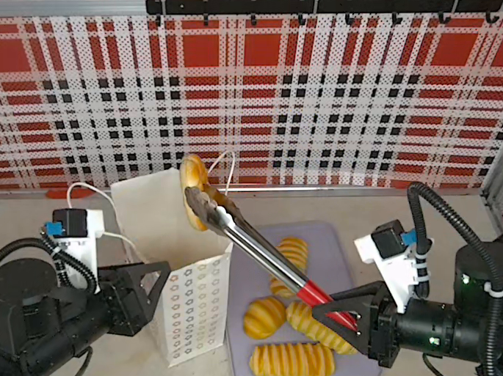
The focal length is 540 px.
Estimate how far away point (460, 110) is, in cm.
111.8
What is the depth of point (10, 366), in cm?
48.6
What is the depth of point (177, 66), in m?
1.04
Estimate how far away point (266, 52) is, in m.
1.01
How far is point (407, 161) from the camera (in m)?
1.23
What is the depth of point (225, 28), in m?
0.97
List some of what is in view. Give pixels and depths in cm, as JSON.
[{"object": "round striped bun", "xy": [263, 315], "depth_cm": 97.5}, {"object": "bottom ridged bread loaf", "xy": [273, 361], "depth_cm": 91.9}]
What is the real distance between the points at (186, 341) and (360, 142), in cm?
60.6
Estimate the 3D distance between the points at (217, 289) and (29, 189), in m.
0.65
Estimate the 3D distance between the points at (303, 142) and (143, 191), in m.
0.47
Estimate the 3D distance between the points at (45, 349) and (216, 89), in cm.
71.3
